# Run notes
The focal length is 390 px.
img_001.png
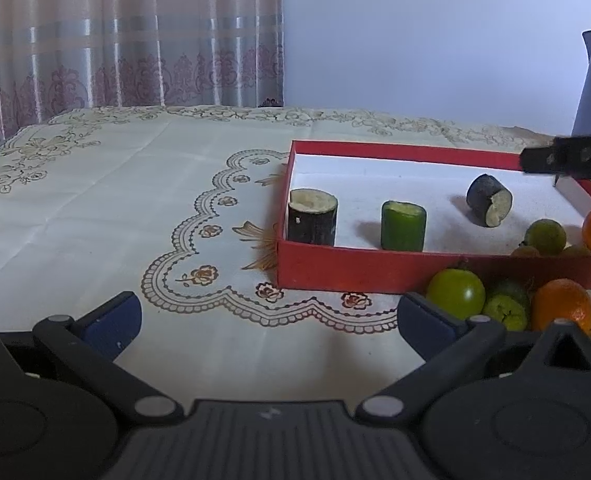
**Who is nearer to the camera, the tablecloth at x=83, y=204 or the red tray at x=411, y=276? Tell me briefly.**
The red tray is closer to the camera.

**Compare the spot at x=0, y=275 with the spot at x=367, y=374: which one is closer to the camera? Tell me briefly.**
The nearer one is the spot at x=367, y=374.

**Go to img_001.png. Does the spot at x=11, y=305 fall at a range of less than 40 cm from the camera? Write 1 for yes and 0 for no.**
1

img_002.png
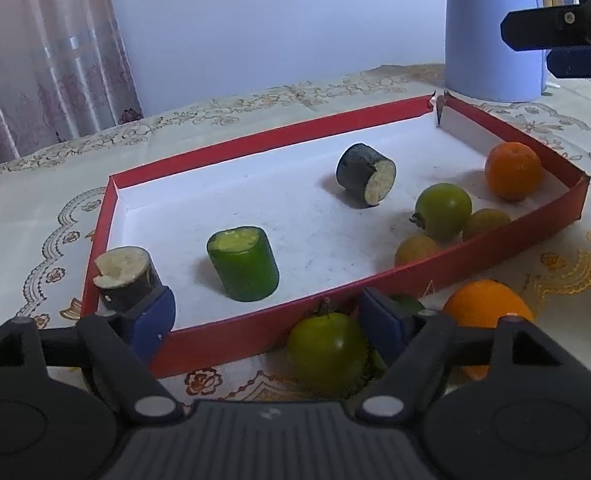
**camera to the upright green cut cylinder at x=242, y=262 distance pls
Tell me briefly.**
19.3 cm, roughly.

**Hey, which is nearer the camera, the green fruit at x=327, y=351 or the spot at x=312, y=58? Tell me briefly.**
The green fruit at x=327, y=351 is in front.

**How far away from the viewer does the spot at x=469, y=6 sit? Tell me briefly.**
Estimated at 39.7 cm.

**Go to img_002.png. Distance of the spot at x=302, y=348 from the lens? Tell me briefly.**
I'd say 15.1 cm.

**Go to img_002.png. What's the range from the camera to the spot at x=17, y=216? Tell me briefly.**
The spot at x=17, y=216 sits about 33.3 cm away.

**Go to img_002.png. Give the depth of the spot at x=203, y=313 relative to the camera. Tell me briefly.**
Roughly 20.6 cm.

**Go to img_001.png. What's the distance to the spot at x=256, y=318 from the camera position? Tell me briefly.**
The camera is 21.5 cm from the spot at x=256, y=318.

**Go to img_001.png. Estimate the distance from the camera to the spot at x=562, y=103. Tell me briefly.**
Somewhere near 88.6 cm.

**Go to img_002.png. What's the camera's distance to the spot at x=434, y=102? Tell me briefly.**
I'd estimate 35.1 cm.

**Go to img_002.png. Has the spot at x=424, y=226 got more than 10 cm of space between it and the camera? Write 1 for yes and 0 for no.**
1

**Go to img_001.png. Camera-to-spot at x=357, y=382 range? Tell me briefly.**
Estimated at 18.0 cm.

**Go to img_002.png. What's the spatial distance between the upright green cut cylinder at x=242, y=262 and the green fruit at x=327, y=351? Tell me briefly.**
Estimated: 6.7 cm.

